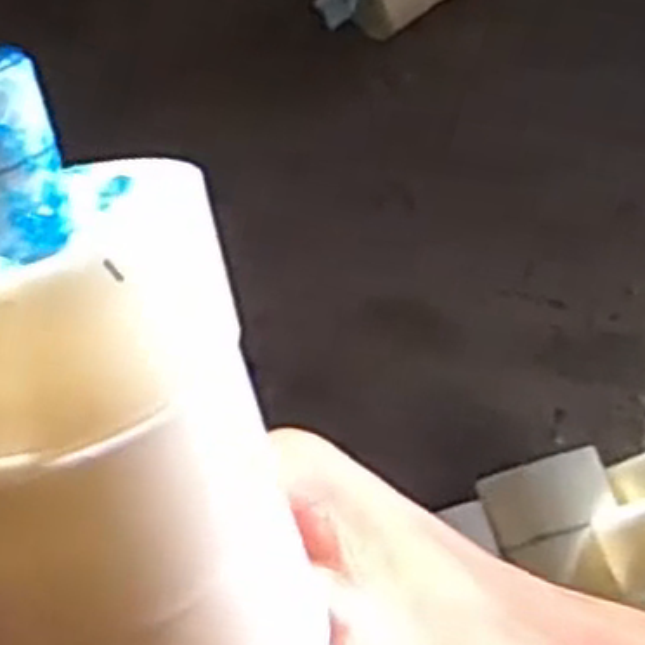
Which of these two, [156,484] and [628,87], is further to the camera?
[628,87]

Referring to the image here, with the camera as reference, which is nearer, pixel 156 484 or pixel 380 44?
pixel 156 484

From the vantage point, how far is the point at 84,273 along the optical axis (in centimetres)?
17.1

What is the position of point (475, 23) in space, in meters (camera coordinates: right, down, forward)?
(0.087, -0.171, 0.709)

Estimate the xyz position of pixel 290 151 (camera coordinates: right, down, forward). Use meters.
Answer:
(-0.018, -0.096, 0.696)

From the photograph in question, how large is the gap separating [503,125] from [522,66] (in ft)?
0.120

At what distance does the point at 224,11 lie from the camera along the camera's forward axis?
2.265 feet

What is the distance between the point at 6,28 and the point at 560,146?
0.322 metres

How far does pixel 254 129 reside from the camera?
691 millimetres

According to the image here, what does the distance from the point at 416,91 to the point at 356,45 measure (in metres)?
0.043

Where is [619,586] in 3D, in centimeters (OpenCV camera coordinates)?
(13.0, 11.5, 56.8)

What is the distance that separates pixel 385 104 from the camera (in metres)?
0.703

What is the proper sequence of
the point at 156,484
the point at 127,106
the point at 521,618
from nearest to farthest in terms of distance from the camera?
1. the point at 156,484
2. the point at 521,618
3. the point at 127,106

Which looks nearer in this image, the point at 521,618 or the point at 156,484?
the point at 156,484

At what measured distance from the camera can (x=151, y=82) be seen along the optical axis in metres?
0.692

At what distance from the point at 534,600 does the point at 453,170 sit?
1.525ft

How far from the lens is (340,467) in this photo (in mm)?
265

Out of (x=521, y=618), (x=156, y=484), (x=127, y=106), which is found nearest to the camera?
(x=156, y=484)

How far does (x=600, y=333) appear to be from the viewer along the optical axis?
0.681 m

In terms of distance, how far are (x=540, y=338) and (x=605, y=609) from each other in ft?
1.386

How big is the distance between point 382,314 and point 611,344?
12.2 cm

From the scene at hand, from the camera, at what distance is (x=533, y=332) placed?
0.681 meters

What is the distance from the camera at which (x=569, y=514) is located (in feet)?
1.929
